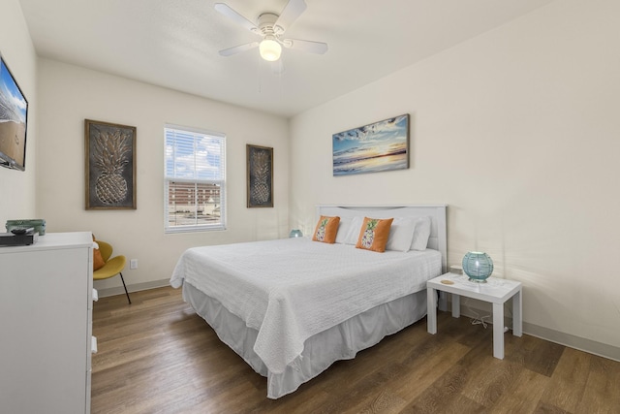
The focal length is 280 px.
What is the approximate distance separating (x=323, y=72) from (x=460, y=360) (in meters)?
3.18

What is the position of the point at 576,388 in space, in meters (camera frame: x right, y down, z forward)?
(1.63, 1.11, 1.69)

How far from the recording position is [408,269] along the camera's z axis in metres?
2.44

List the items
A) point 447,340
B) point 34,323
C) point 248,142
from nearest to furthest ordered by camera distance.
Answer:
point 34,323
point 447,340
point 248,142

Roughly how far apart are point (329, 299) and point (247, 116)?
3.64 m

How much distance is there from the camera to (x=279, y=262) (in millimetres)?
2371

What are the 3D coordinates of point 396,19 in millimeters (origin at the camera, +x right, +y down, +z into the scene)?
(753, -1623, 2391)

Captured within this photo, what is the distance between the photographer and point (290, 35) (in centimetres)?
263

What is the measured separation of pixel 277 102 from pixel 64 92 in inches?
102

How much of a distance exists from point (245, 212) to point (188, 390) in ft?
10.0

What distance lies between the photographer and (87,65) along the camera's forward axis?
10.4 ft

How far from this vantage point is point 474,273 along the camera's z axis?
2.33 m

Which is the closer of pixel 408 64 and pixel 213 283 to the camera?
pixel 213 283

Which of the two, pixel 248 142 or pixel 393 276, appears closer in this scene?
pixel 393 276

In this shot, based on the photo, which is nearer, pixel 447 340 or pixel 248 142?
pixel 447 340

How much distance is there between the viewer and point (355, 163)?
3.83 meters

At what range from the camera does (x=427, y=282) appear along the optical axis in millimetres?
2451

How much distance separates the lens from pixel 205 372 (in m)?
1.86

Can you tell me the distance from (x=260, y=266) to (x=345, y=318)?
779 millimetres

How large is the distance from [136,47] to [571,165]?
4057 millimetres

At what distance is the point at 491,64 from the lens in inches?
101

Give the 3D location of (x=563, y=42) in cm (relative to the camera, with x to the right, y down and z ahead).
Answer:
(201, -131, 219)

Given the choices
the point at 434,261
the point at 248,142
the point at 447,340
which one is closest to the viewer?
the point at 447,340
